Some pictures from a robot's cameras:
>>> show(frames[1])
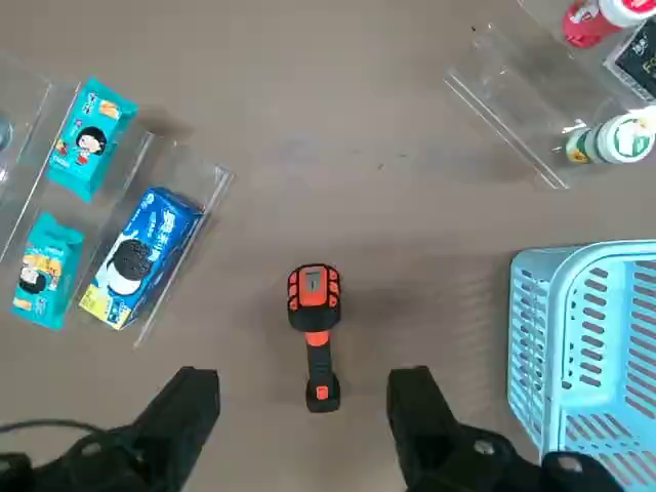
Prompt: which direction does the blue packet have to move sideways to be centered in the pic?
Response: Right

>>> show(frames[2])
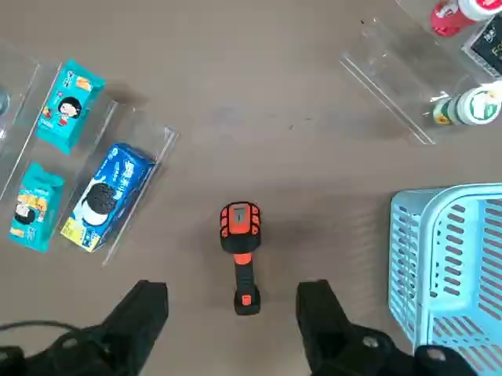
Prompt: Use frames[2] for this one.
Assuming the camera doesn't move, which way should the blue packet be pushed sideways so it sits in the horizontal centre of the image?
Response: Right

